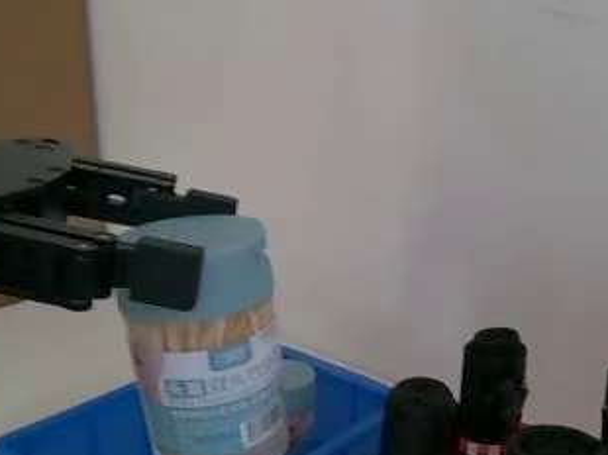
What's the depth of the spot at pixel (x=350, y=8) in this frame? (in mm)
It's roughly 681 millimetres from the lens.

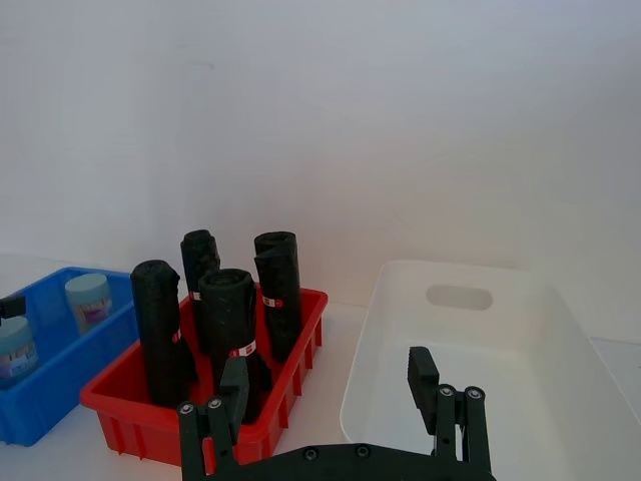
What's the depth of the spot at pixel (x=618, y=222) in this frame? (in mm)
It's roughly 467 millimetres from the lens.

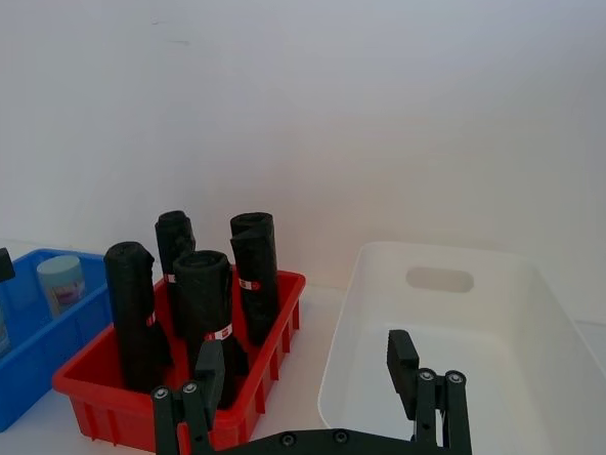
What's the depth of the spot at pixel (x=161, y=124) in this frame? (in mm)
It's roughly 590 millimetres from the lens.

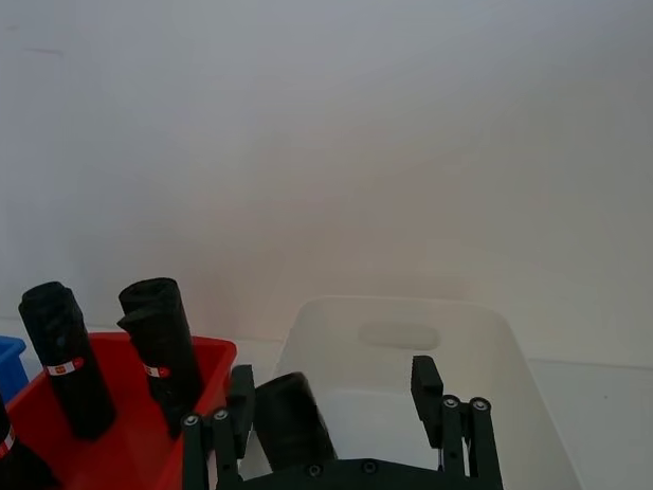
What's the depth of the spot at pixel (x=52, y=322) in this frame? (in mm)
It's roughly 344 millimetres from the lens.

